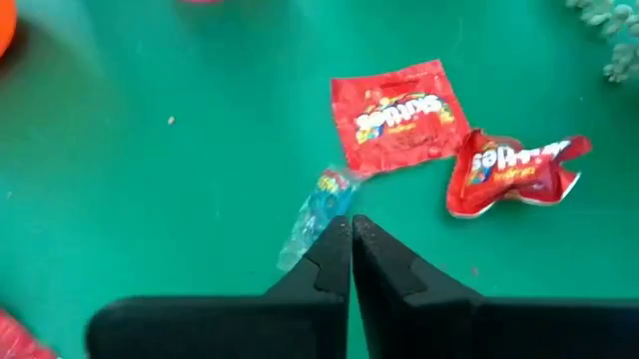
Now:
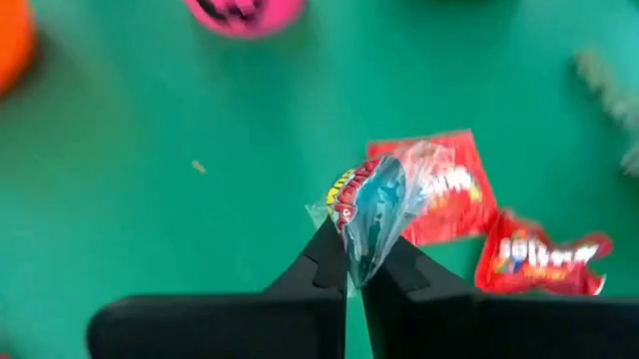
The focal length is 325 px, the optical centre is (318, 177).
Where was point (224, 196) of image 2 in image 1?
[194, 146]
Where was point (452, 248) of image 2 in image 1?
[424, 172]
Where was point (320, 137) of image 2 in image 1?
[287, 82]
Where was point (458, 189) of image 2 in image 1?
[427, 114]
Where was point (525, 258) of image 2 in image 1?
[494, 164]
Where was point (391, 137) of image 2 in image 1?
[358, 74]
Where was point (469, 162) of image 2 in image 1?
[439, 88]
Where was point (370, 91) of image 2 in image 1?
[336, 35]
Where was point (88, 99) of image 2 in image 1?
[69, 75]
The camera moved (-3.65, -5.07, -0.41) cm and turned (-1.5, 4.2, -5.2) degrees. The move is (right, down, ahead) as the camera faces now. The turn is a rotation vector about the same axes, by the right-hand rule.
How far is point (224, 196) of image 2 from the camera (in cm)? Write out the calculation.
Same point in image 1: (194, 146)
Lens distortion: small
Corrected for the turn = (194, 146) rotated by (1.5, -4.2, 5.2) degrees = (169, 124)
Shift in y = 124 - 196 = -72 px
Pixels from centre = 124 - 177 = -53 px
Depth = (focal length * move down - pixels from centre * move ahead) / shift = (325 * (-5.07) - (-53) * (-0.41)) / (-72) = (-1647.75 - 21.73) / (-72) = -1669.48 / (-72) = 23.2 cm
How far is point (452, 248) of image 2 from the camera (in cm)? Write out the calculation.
Same point in image 1: (424, 172)
Lens distortion: small
Corrected for the turn = (424, 172) rotated by (1.5, -4.2, 5.2) degrees = (399, 172)
Shift in y = 172 - 248 = -76 px
Pixels from centre = 172 - 177 = -5 px
Depth = (focal length * move down - pixels from centre * move ahead) / shift = (325 * (-5.07) - (-5) * (-0.41)) / (-76) = (-1647.75 - 2.05) / (-76) = -1649.8 / (-76) = 21.7 cm
